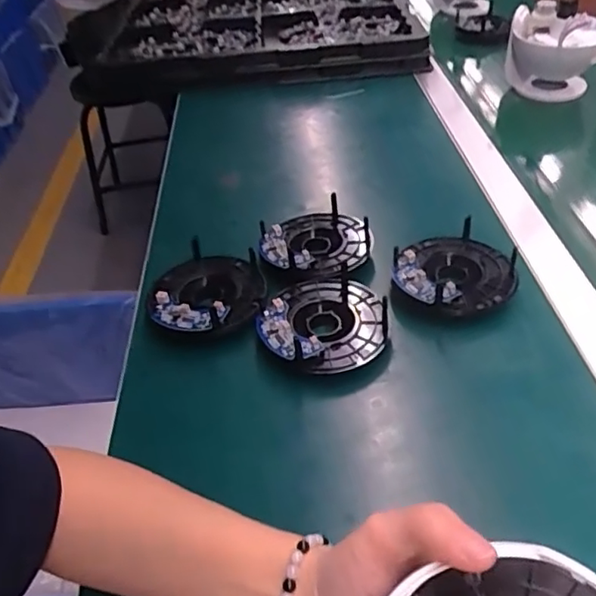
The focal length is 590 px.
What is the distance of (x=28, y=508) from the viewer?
309 millimetres

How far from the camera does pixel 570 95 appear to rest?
0.777 meters

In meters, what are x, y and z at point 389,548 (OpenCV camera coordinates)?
(0.035, 0.095, 0.224)

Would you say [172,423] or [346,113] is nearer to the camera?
[172,423]

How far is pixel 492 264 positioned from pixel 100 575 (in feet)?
1.216

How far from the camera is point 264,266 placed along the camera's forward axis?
51.5cm

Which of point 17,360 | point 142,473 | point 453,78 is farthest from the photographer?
point 453,78

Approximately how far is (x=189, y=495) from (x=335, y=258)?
26.6cm

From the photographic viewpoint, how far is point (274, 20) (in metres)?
0.981

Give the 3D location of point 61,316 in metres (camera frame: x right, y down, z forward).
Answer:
(-0.316, 0.025, 0.786)

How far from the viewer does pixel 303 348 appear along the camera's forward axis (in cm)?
43.2

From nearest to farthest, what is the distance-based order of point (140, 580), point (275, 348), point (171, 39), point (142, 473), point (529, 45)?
1. point (140, 580)
2. point (142, 473)
3. point (275, 348)
4. point (529, 45)
5. point (171, 39)

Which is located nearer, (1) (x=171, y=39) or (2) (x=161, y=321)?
(2) (x=161, y=321)

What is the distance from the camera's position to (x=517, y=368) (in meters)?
0.434

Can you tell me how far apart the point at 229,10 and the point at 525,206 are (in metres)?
0.720

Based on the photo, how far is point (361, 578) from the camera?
0.760ft

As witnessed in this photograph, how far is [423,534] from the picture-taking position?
21.3 cm

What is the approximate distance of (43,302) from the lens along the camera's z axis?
0.775 meters

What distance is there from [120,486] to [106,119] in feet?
5.252

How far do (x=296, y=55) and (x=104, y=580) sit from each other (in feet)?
2.394

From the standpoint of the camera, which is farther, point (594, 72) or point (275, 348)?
point (594, 72)

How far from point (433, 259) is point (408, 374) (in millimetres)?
119

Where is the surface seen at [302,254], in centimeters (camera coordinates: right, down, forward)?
(0.4, -3.8, 51.3)
